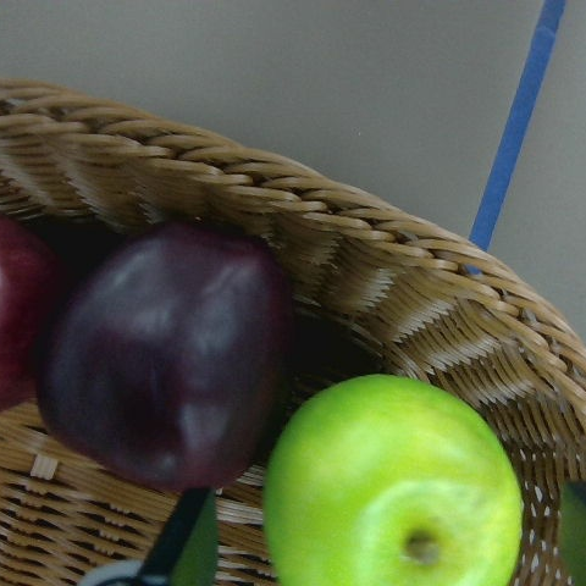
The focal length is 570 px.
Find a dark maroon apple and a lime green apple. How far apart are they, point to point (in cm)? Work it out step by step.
Dark maroon apple: pixel (160, 381), depth ≈ 16.2 cm
Lime green apple: pixel (393, 487), depth ≈ 16.4 cm
Offset in the image plane ≈ 7.4 cm
Depth offset = 16.4 - 16.2 = 0.2 cm
Total distance = √(offset in the image plane² + depth offset²) = √(7.4² + 0.2²) = 7.4 cm
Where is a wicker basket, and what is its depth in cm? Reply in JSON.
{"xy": [38, 149], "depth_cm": 18.1}
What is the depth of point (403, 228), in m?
0.18
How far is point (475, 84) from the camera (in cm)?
25.8
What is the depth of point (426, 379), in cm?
24.3
